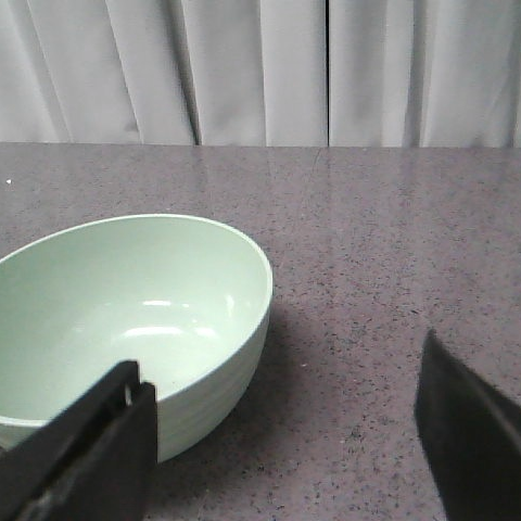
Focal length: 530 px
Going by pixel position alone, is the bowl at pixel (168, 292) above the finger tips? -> yes
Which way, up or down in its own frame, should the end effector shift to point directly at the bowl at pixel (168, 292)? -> down
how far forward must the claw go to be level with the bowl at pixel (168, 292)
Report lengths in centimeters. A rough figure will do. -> 28
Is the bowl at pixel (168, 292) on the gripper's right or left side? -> left
